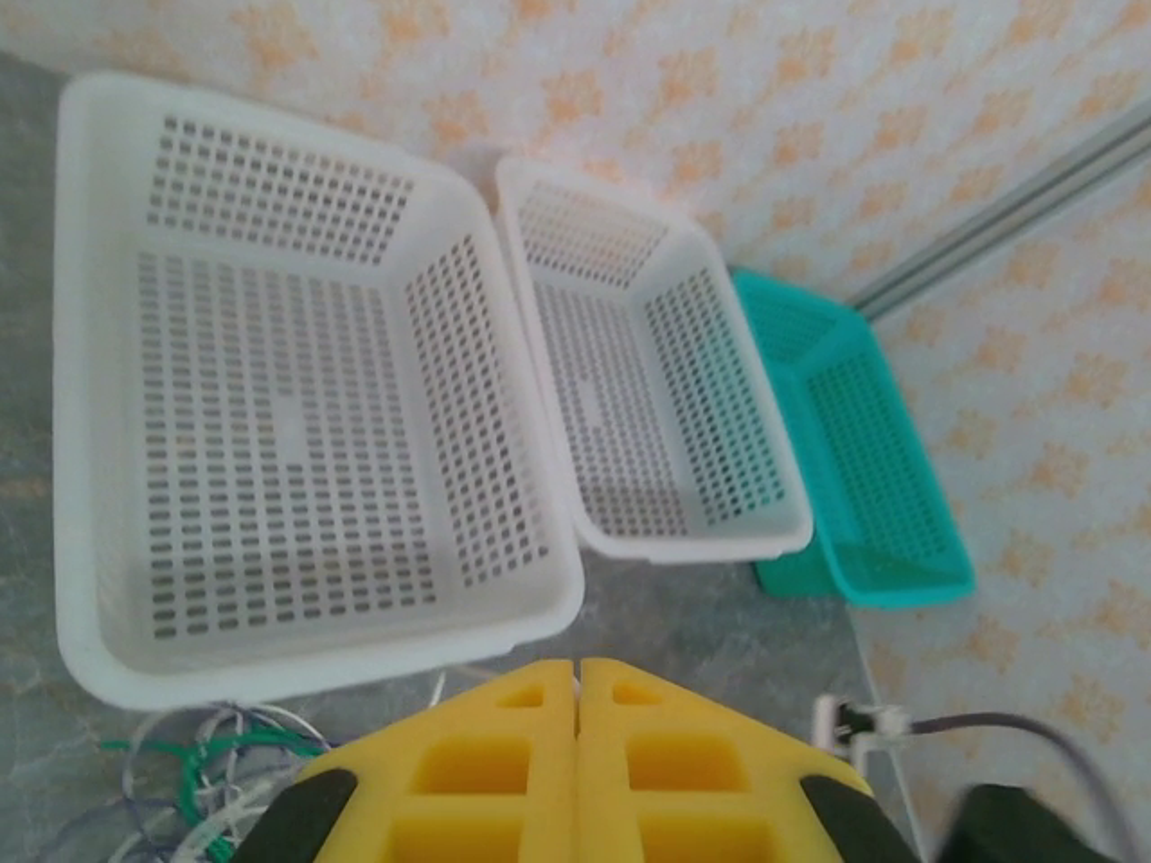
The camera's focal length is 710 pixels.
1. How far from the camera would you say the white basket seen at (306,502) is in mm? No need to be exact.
452 mm
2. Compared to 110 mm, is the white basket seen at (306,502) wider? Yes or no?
yes
